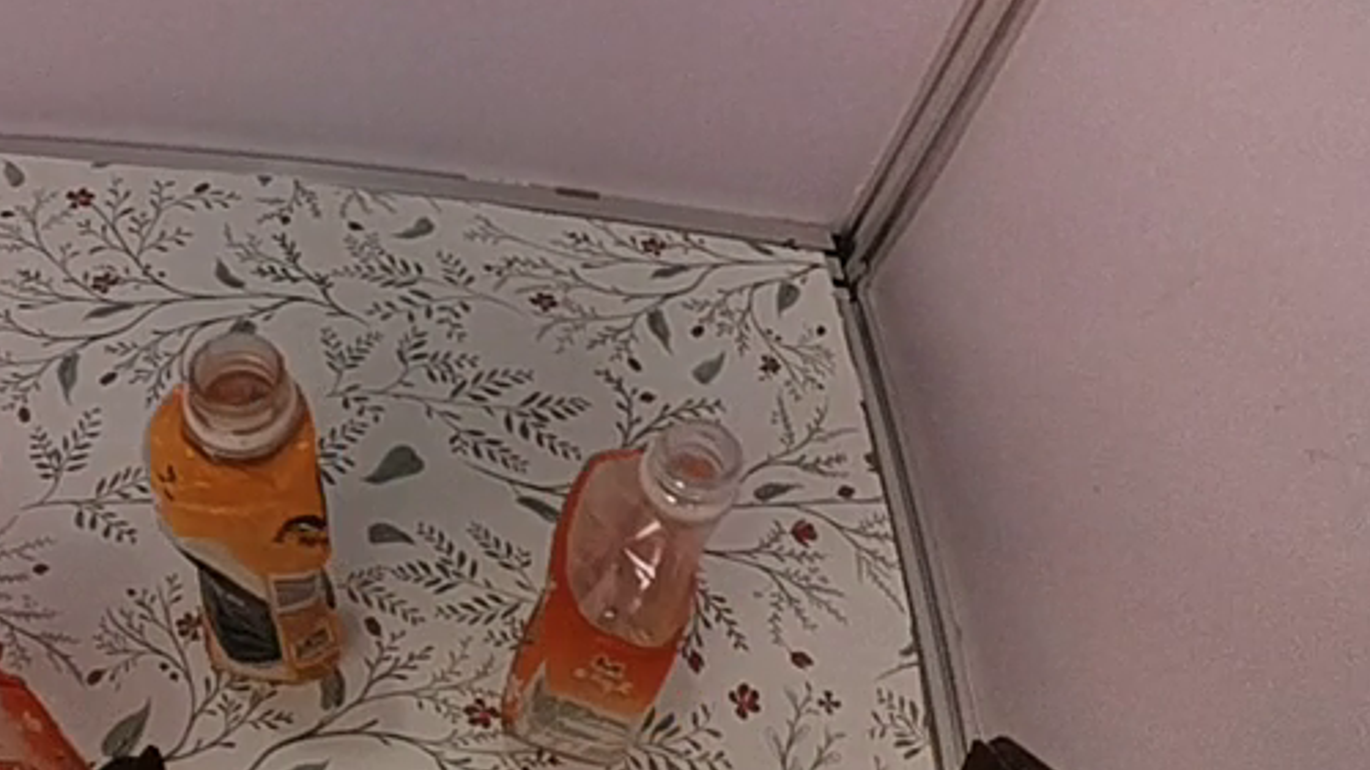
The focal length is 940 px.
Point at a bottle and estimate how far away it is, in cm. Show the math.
Location: (645, 505)
Edge pixels: (552, 558), (691, 608)
Span in pixels = sqrt((691 - 552)^2 + (608 - 558)^2) = 148 px
Real span ≈ 4.8 cm
Depth = focal length * real span / span in pixels = 940 * 4.8 / 148 = 30.5 cm
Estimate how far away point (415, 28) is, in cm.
53.3
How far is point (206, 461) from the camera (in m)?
0.238
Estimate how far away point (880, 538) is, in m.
0.494
